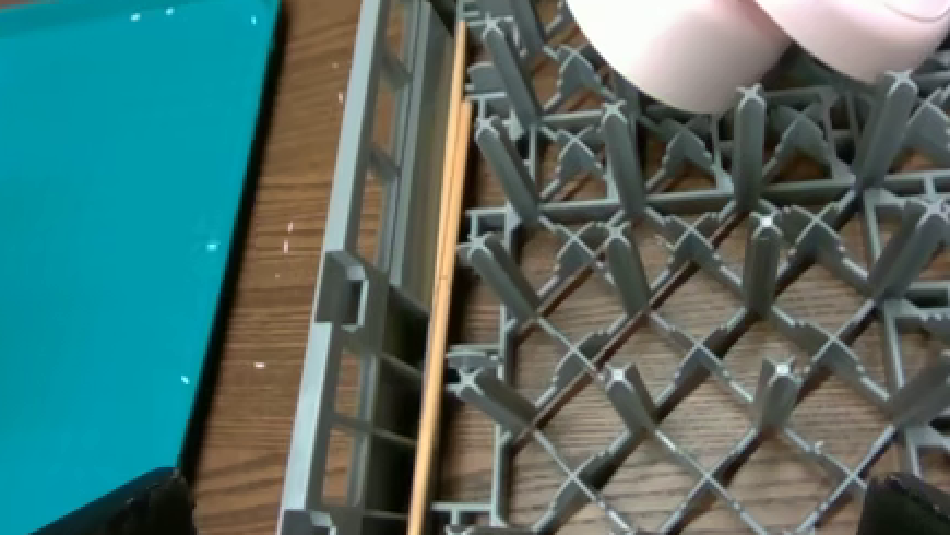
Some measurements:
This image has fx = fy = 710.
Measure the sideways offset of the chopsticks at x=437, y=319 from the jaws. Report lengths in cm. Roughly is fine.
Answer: 4 to the left
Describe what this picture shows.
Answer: A grey plastic dish rack holding thin wooden sticks and pale pink dishware stands on a wood-grain surface beside a flat teal object, with dark gripper tips at the bottom corners.
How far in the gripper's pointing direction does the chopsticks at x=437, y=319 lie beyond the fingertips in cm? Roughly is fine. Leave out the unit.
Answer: 22
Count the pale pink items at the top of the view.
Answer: There are two pale pink items.
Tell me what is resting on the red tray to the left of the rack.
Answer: The flat object to the left of the rack is teal, not red, and it has nothing on it but a few small specks.
